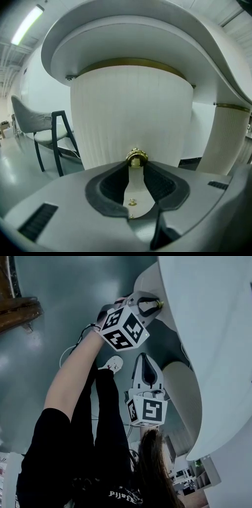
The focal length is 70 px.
How far into the scene is the small brass knob @ [136, 157], counting from the camera? Answer in a sentence.

The photo places the small brass knob @ [136, 157] at a depth of 4.2in.

How far into the scene is the drawer @ [130, 113], counting from the camera? Answer in a sentence.

The photo places the drawer @ [130, 113] at a depth of 4.2in.

How far into the scene is the surface at [131, 113], counting from the camera? Answer in a sentence.

The photo places the surface at [131, 113] at a depth of 4.2in.

How far into the scene is the surface at [150, 146], counting from the camera? Answer in a sentence.

The photo places the surface at [150, 146] at a depth of 4.4in.

How far into the scene is the surface at [111, 126], counting from the camera? Answer in a sentence.

The photo places the surface at [111, 126] at a depth of 4.5in.

How far into the scene is the surface at [169, 104], counting from the camera? Answer in a sentence.

The photo places the surface at [169, 104] at a depth of 4.0in.

